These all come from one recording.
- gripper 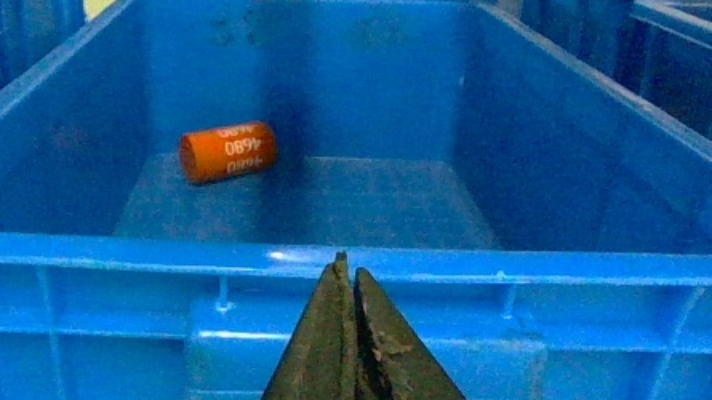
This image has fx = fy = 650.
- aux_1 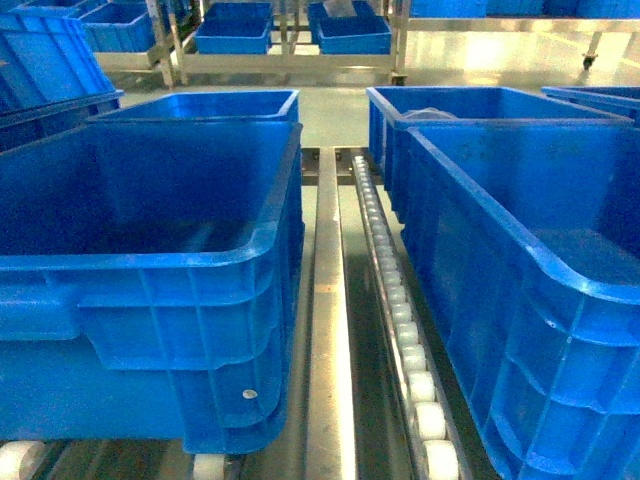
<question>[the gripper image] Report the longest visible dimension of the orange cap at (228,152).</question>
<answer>0.085 m</answer>
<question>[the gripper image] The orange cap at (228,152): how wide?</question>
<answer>0.046 m</answer>
